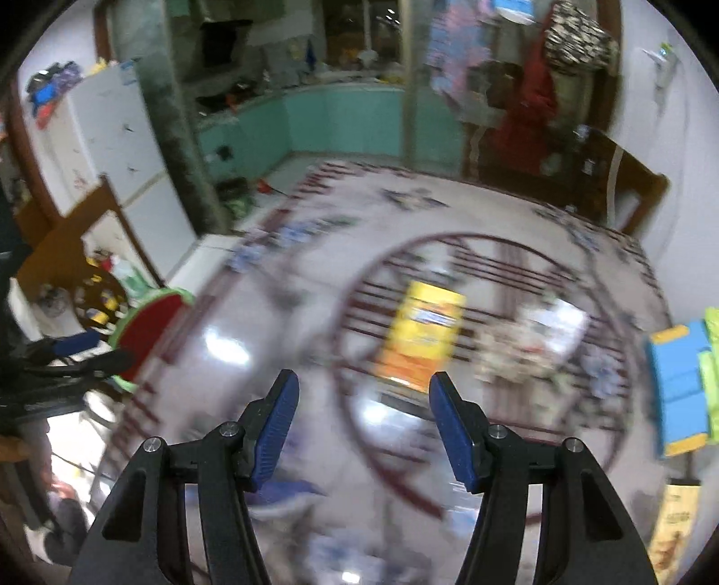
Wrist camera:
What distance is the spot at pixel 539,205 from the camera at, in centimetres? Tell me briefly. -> Looking through the camera, the spot at pixel 539,205 is about 51.1 centimetres away.
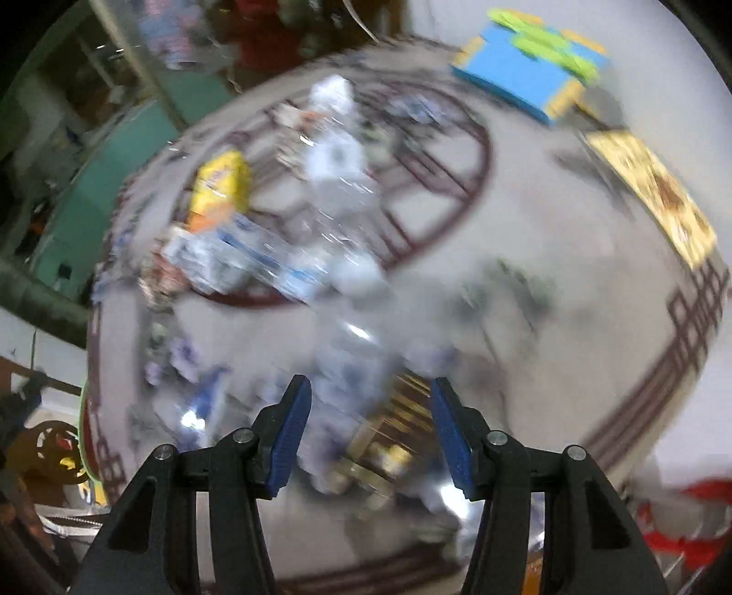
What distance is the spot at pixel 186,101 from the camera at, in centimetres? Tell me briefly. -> Looking through the camera, the spot at pixel 186,101 is about 70.1 centimetres away.
